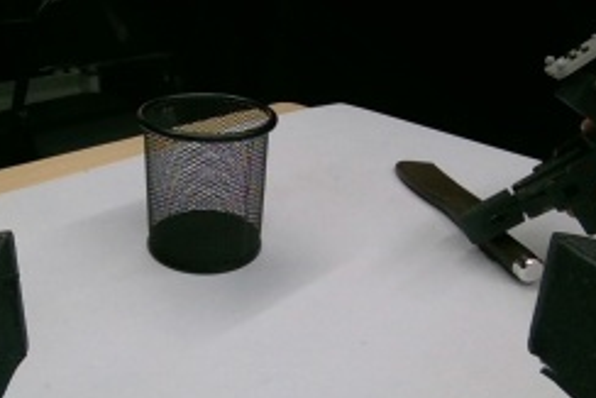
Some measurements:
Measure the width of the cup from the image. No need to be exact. ~76 mm
